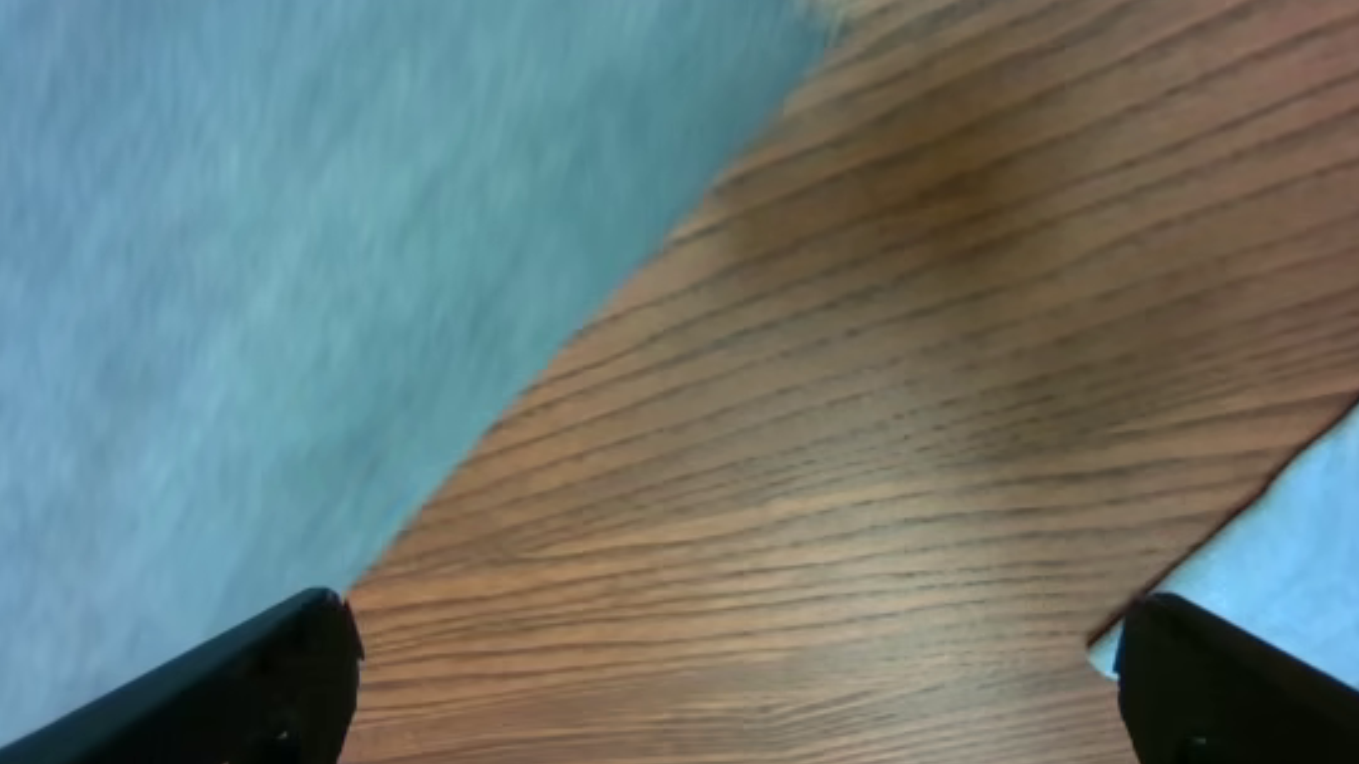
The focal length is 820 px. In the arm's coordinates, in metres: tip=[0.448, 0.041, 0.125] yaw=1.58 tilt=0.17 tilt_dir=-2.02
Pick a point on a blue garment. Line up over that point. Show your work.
Blue garment: pixel (345, 114)
Where the gripper would land: (813, 298)
Offset right in the image ≈ -0.130 m
Offset up in the image ≈ 0.045 m
Image right, in the arm's axes = (cos(yaw), sin(yaw)) = (cos(1.58), sin(1.58)) = (-0.009, 1.000)
Image up, in the arm's axes = (-sin(yaw), cos(yaw)) = (-1.000, -0.009)
Move = offset right × image right + offset up × image up = -0.130 × (-0.009, 1.000) + 0.045 × (-1.000, -0.009) = (-0.044, -0.130) m
Target = tip + move = (0.448, 0.041) + (-0.044, -0.130) = (0.404, -0.089) m
Distance to move = √((-0.044)² + (-0.130)²) = 0.137 m
Lined up before moving (within 0.02 m)? 0.137 ≥ 0.02, so no
